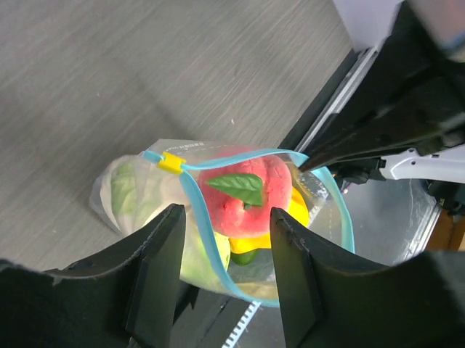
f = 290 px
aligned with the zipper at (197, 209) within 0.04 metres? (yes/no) Yes
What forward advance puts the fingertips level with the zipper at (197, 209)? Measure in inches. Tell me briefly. The along-axis distance from the fingertips to the zipper at (197, 209) works out to 0.5 inches.
